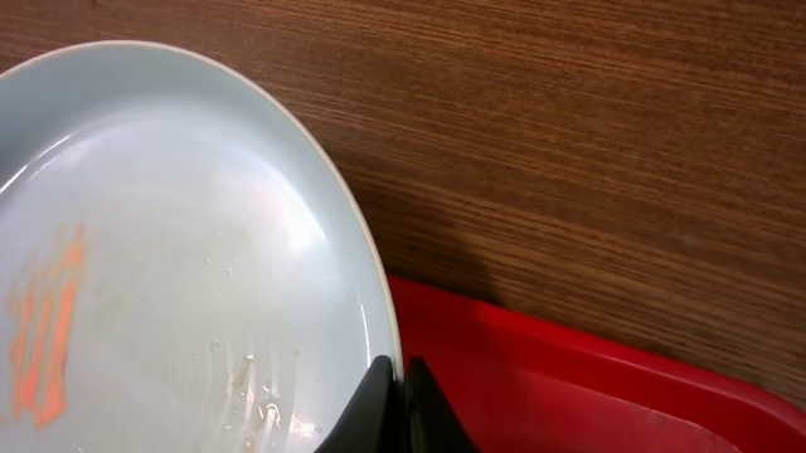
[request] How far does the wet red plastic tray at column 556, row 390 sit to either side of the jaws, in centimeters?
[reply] 4.7 cm right or so.
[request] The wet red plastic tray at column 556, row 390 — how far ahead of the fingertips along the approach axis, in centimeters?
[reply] Around 1.8 cm forward.
